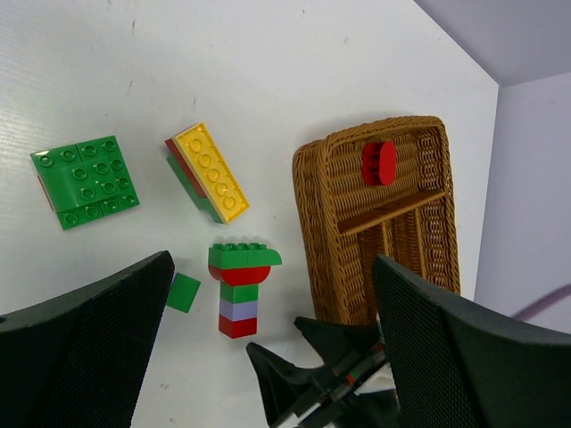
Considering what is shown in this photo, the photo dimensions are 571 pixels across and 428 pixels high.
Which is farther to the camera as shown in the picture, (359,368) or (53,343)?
(359,368)

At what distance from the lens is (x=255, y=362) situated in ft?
1.088

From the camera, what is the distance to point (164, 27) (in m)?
0.344

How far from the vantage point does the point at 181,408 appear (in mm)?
375

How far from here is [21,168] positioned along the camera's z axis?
11.04 inches

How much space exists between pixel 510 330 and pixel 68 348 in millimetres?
97

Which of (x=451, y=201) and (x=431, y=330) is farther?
(x=451, y=201)

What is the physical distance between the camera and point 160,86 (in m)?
0.344

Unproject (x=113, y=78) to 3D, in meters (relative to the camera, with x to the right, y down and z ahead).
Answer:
(-0.157, -0.127, 0.318)

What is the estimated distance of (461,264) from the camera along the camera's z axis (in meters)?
0.751

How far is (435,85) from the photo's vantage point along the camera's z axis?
0.652 m

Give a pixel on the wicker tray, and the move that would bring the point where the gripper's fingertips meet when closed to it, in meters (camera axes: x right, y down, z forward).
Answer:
(310, 209), offset (0.038, -0.025, 0.293)

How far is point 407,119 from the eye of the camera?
49.8 centimetres

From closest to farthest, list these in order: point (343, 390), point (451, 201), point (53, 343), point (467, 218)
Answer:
point (53, 343) < point (343, 390) < point (451, 201) < point (467, 218)

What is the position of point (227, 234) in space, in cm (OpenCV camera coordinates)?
(-6.5, 2.1, 39.9)

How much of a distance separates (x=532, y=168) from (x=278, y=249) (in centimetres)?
67.2

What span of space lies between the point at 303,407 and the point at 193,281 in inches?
5.80

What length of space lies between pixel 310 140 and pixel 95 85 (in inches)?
10.20
